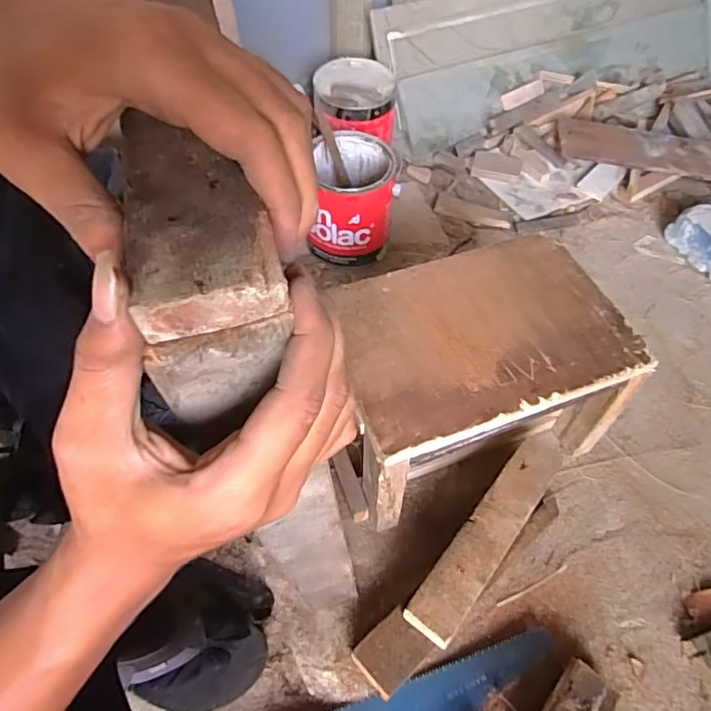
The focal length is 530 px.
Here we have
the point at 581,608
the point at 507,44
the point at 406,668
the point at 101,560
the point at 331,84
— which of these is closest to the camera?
the point at 101,560

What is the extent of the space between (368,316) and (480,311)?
0.13 metres

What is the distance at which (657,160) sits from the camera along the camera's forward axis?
1073 mm

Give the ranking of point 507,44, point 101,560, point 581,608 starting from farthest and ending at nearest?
point 507,44, point 581,608, point 101,560

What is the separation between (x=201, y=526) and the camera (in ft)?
0.62

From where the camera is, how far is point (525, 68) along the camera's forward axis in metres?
1.16

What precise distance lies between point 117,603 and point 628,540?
641mm

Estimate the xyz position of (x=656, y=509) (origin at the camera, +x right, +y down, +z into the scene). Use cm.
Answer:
(40.3, 20.7, 68.1)

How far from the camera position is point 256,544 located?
675 millimetres

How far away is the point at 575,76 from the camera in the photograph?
119.1 cm

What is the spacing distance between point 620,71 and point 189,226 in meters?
1.39

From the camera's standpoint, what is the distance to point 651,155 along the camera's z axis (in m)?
1.08

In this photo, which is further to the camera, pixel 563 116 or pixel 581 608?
pixel 563 116

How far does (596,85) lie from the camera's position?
1.21 metres

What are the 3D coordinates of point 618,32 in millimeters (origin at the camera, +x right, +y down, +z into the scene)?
(599, -727, 1244)

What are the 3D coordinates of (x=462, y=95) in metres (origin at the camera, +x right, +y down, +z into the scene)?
(0.218, -0.517, 1.108)

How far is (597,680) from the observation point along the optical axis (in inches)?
20.81

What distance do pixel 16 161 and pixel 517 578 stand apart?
2.091ft

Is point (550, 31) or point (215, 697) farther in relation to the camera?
point (550, 31)

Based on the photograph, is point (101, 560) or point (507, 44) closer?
point (101, 560)

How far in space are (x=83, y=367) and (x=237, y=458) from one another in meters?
0.06

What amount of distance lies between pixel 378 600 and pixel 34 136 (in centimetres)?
57.7

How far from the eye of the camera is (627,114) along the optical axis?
4.025 feet
